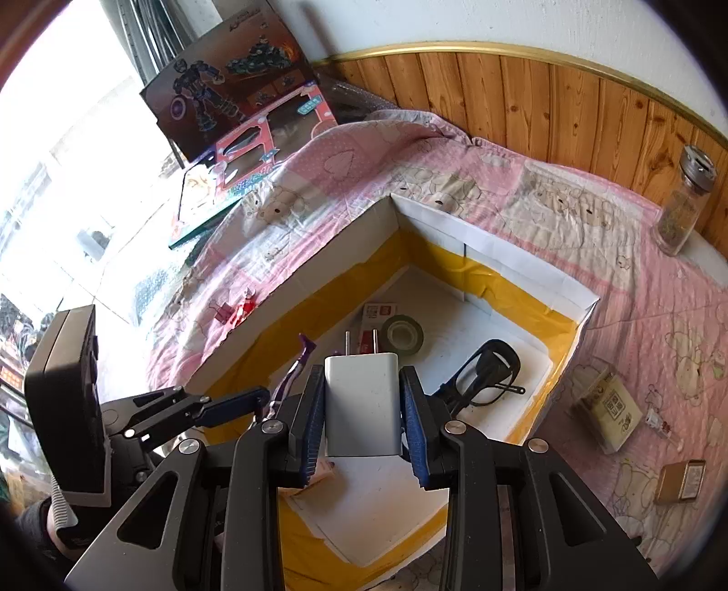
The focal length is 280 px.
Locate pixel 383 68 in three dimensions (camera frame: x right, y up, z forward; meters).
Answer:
(0.055, 0.547, 0.489)

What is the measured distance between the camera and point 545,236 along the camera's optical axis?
13.11 inches

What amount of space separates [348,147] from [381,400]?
20.08 inches

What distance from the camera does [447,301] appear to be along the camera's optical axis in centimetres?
32.4

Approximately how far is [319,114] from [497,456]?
0.657 meters

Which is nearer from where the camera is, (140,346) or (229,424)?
(229,424)

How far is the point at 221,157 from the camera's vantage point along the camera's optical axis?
1.990 ft

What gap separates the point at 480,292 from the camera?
280mm

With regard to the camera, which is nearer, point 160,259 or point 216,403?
point 216,403

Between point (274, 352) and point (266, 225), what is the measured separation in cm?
33.0

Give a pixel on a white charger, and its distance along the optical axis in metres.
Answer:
[362,405], 0.106 metres

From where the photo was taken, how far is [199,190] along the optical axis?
59.7 cm

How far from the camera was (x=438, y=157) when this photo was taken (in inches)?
19.97

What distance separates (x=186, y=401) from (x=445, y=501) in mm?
239

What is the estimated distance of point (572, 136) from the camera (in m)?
0.328

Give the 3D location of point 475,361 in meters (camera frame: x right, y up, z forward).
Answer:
(0.116, -0.061, 0.261)

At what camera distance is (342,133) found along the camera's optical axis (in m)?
0.469
